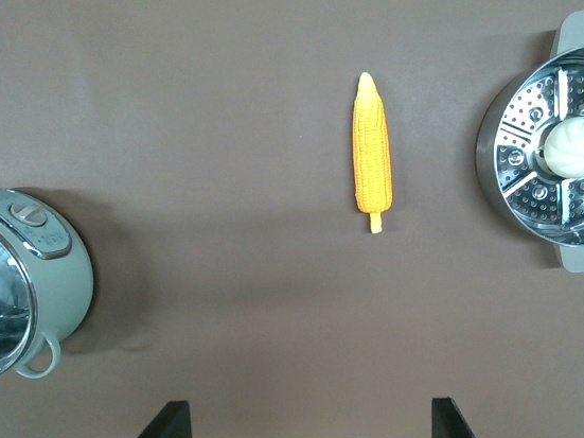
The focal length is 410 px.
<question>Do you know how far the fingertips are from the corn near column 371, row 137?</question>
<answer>0.431 meters</answer>
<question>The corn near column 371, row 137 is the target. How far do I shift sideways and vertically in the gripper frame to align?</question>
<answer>0.056 meters to the right and 0.170 meters up</answer>
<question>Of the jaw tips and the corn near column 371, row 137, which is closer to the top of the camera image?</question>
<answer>the corn near column 371, row 137</answer>
